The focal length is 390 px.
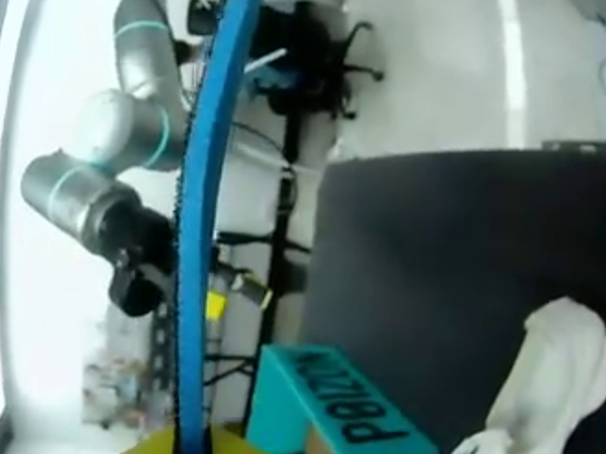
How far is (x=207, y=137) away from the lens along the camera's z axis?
0.259 feet

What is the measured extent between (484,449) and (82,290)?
3221 millimetres

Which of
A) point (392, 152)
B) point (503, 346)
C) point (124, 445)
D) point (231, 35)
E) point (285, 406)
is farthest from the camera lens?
point (124, 445)

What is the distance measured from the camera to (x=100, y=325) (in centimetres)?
287.6

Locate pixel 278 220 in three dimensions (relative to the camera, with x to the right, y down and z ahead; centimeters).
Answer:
(-21.0, -5.4, 331.8)

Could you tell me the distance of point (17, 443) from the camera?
2707 millimetres

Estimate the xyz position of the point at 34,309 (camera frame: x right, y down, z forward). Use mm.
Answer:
(-2258, 666, 2685)

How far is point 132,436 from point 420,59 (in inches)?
151.31

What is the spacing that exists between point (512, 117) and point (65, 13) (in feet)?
10.850

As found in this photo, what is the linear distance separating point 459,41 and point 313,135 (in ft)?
5.439

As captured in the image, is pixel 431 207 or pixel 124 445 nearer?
pixel 431 207

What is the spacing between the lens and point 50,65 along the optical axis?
2.556 m

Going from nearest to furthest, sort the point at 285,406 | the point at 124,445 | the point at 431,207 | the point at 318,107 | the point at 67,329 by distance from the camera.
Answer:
the point at 431,207
the point at 285,406
the point at 318,107
the point at 67,329
the point at 124,445

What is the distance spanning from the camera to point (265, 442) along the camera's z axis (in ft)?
2.586

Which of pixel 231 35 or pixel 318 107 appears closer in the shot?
pixel 231 35

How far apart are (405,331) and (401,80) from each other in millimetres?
1703

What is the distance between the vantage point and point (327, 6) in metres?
2.832

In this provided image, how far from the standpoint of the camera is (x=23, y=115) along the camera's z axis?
251.4 cm

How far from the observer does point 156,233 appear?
363mm

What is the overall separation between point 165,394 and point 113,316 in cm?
86.1

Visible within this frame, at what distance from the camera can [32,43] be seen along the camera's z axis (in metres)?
2.468

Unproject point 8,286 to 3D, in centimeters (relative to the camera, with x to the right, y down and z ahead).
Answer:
(-246.8, 45.8, 258.9)

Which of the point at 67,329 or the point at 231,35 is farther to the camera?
the point at 67,329
